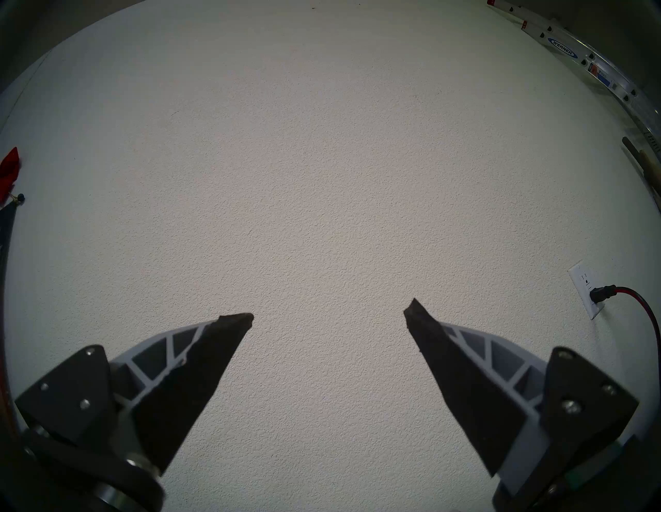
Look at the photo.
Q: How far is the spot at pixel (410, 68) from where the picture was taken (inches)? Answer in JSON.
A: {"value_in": 25.6}
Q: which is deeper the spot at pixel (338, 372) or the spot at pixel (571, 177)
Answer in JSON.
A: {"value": "spot at pixel (571, 177)"}
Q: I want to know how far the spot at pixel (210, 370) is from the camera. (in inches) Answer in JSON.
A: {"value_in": 3.3}
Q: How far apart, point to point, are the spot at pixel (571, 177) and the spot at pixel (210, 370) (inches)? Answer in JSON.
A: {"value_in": 33.3}
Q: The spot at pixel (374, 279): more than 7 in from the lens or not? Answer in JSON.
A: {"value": true}
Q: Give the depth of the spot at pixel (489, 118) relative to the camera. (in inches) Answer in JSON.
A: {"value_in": 23.2}
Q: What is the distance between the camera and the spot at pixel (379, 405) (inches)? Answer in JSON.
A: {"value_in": 12.5}
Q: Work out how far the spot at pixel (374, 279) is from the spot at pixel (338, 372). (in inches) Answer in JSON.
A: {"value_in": 5.7}
